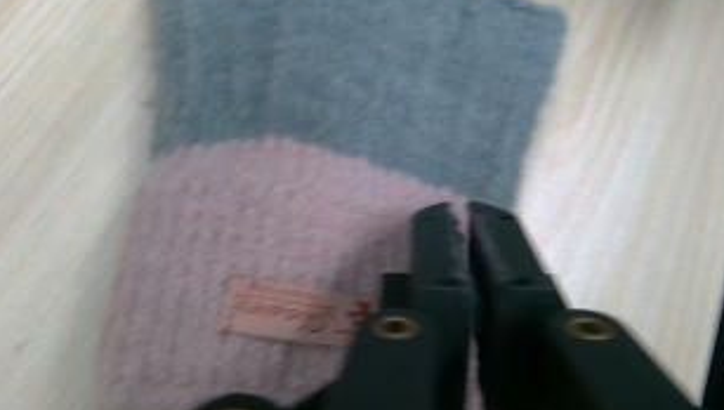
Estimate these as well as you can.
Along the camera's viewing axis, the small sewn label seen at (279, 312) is 0.111 m out.
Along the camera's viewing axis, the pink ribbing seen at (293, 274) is 0.115 m out.
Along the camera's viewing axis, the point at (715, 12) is 0.183 m out.
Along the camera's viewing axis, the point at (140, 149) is 0.136 m out.
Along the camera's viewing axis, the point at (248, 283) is 0.112 m out.
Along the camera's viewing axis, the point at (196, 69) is 0.130 m out.
